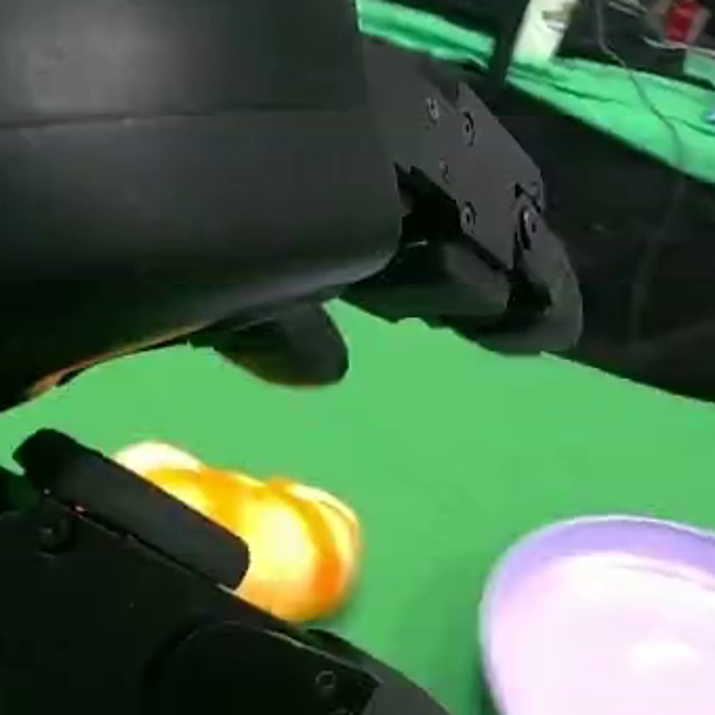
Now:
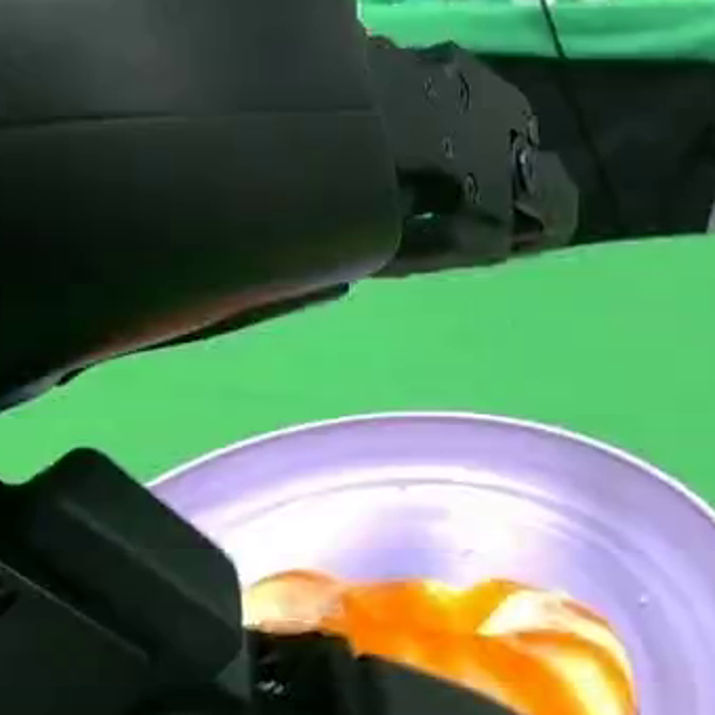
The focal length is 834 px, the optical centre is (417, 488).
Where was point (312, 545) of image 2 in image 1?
[643, 612]
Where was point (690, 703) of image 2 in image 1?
out of view
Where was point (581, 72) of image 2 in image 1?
out of view
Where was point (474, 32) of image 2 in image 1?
out of view
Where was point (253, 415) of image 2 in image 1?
[583, 485]
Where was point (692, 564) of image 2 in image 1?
out of view
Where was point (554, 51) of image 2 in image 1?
out of view
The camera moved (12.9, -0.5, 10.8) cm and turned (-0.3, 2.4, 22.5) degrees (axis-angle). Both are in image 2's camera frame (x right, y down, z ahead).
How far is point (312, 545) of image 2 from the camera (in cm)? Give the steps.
Match in image 1: (643, 612)
Lens distortion: small
With the camera's turn undone = (643, 612) rotated by (0.3, -2.4, -22.5) degrees = (636, 518)
Parallax in x = 636 − 312 = 324 px
Pixels from centre = 636 − 417 = 219 px
Depth = (focal length × move right − pixels from centre × move ahead) ÷ parallax = (834 × 12.9 − 219 × 10.8) ÷ 324 = (10758.6 − 2365.2) ÷ 324 = 8393.4 ÷ 324 = 25.9 cm
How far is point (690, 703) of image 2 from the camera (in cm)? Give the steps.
Match in image 1: out of view, so can't triangulate
Depth ≈ 19.7 cm
